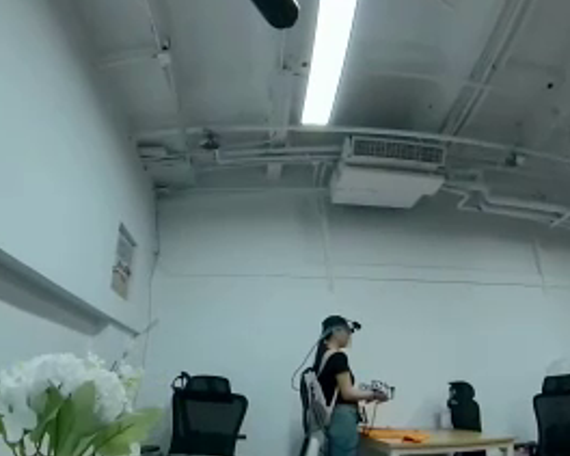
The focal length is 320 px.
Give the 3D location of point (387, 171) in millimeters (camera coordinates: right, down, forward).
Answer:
(902, -495, 3045)

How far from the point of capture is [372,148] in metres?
2.969

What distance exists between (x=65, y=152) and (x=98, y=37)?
3.045 ft

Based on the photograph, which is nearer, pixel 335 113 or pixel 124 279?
pixel 124 279

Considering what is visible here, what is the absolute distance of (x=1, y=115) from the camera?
98.6cm

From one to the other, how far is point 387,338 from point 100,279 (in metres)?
2.594

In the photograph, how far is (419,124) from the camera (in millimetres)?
3308

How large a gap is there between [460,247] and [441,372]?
1.318m

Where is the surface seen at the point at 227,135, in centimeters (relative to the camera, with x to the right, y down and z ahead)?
(-49.1, -86.6, 302.6)

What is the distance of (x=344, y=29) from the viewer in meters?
1.809

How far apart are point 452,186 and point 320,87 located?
72.34 inches

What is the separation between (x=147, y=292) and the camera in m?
2.824

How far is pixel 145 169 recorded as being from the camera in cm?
295.8

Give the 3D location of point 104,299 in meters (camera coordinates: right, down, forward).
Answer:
(-1.184, 0.458, 1.903)

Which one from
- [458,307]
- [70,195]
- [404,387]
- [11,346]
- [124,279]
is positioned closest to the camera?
[11,346]

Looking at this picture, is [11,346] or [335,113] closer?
[11,346]

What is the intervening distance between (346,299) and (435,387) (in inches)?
47.40

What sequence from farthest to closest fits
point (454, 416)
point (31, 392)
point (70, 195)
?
point (454, 416)
point (70, 195)
point (31, 392)

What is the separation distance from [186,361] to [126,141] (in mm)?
2011

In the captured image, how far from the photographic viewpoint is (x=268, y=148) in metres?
3.135

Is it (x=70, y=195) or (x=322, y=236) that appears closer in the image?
(x=70, y=195)

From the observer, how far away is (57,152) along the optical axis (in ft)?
4.653

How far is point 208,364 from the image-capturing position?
8.850ft
